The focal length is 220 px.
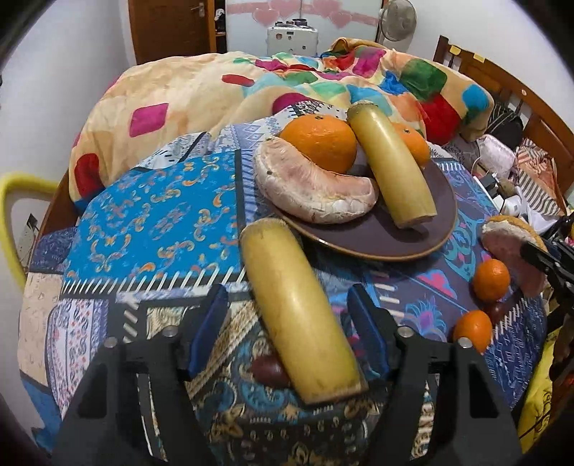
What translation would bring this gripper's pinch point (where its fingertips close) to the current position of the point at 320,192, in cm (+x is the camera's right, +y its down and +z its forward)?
(2.2, -6.1, 1.5)

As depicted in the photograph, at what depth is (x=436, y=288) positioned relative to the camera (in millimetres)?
136

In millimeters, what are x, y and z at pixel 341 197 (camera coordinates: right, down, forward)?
(37, -24, 149)

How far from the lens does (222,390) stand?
9.8 cm

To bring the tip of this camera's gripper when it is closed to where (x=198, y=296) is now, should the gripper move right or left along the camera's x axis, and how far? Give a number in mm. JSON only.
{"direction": "left", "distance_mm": 58}

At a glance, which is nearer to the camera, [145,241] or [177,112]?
[145,241]

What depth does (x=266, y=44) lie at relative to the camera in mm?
1316

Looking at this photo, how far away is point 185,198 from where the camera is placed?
0.185 m

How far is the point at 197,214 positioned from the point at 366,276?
0.461 ft

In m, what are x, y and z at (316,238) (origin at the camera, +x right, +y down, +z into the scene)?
(0.018, 0.004, 0.136)

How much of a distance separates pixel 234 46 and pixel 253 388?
80.04 inches

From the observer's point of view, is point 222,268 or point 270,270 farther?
point 222,268

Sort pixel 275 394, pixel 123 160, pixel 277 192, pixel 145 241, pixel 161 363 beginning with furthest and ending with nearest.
pixel 123 160 → pixel 145 241 → pixel 277 192 → pixel 275 394 → pixel 161 363

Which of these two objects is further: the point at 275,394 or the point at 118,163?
the point at 118,163

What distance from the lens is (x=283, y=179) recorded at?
5.42 inches

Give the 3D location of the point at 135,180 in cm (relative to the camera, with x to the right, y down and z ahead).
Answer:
(-16.6, -5.6, 19.4)

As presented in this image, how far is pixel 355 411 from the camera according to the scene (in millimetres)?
91

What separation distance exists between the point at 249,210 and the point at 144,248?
0.312ft

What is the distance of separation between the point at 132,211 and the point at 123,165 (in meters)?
0.289

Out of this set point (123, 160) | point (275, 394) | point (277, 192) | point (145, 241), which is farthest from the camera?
point (123, 160)

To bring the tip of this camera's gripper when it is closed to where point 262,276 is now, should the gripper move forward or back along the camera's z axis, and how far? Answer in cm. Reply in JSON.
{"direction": "back", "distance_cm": 1.8}

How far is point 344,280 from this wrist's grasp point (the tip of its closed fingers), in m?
0.041

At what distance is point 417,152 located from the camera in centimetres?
16.9

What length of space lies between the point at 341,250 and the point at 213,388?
115 millimetres

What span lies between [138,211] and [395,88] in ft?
2.319

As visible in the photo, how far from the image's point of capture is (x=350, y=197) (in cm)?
15.2

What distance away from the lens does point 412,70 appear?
1.527 ft
